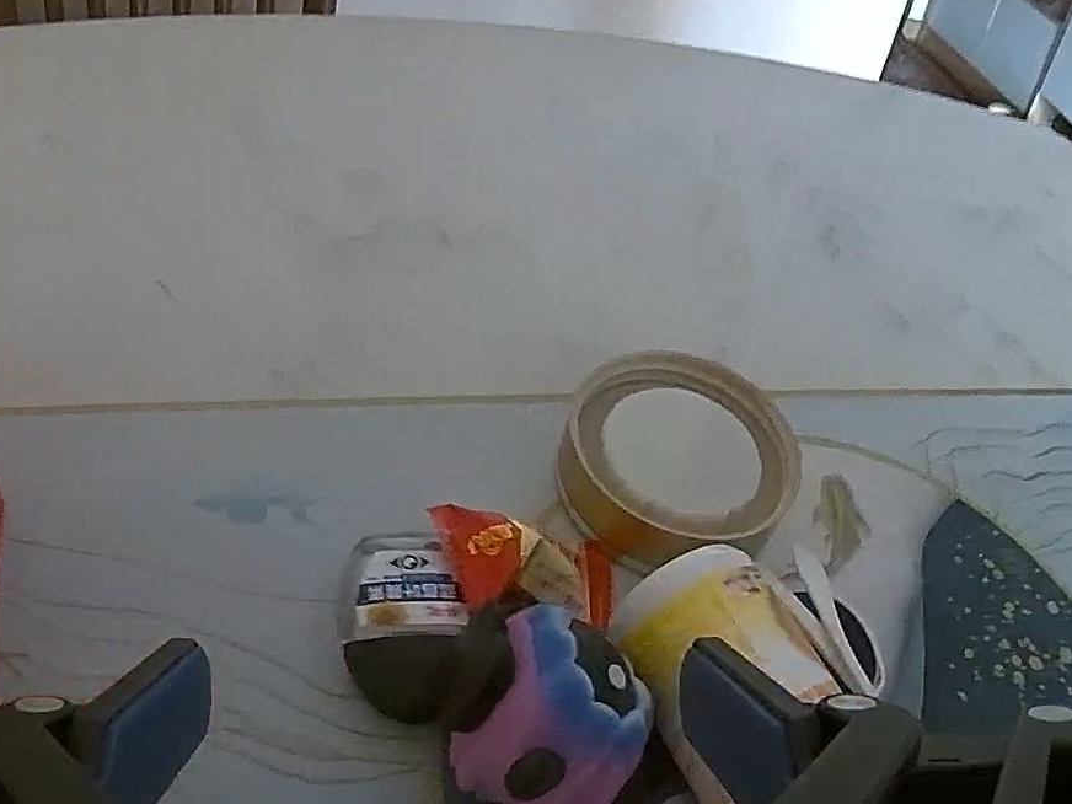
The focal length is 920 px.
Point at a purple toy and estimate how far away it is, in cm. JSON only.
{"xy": [550, 727], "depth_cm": 18.5}
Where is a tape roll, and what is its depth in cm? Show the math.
Location: (679, 461)
Endpoints: (574, 400), (774, 529)
Span in the image = √((774 - 574)² + (529 - 400)²) = 238 px
Physical span ≈ 7.4 cm
Distance = focal length · physical span / span in the image = 920 · 7.4 / 238 = 28.6 cm
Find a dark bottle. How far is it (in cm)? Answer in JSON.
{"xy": [401, 621], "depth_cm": 23.5}
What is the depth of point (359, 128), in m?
0.417
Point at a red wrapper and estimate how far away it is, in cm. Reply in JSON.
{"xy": [500, 548], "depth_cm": 24.6}
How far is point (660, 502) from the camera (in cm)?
26.5
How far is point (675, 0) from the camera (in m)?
1.149
